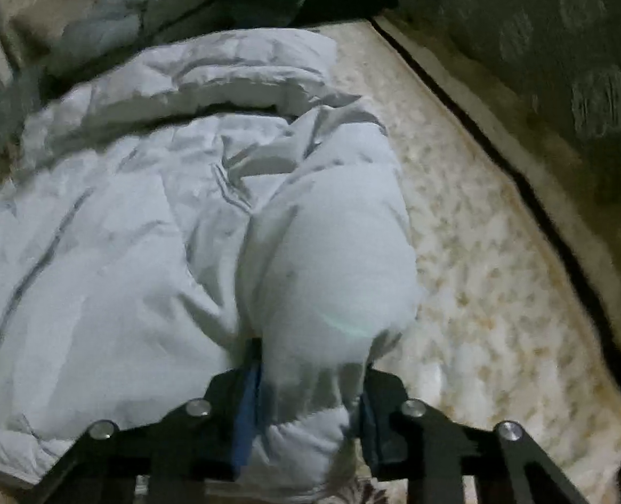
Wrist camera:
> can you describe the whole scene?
a light grey padded jacket is spread out over a cream and tan mottled fabric with a dark stripe near its edge. two black gripper fingers with round metal screws reach in from the bottom, on either side of what looks like a sleeve. there's dark material at the top left and a dark patterned surface at the top right.
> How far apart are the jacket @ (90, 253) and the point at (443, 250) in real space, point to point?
Around 0.226 m, point to point.
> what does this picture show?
a black two-fingered gripper is around part of a pale grey puffy jacket lying on a mottled cream and tan surface.
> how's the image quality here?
it's dim and a bit soft and grainy.
